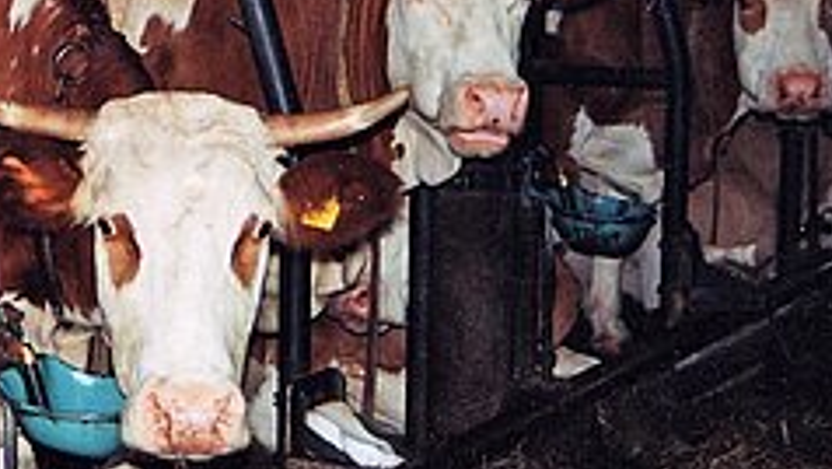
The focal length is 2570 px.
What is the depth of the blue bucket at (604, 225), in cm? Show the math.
Edge pixels: (537, 193), (657, 222)
Physical size ~ 32.1 cm
Apparent size = sqrt((657 - 537)**2 + (222 - 193)**2) = 123 px
Distance = focal length * physical size / apparent size = 2570 * 32.1 / 123 = 670.7 cm
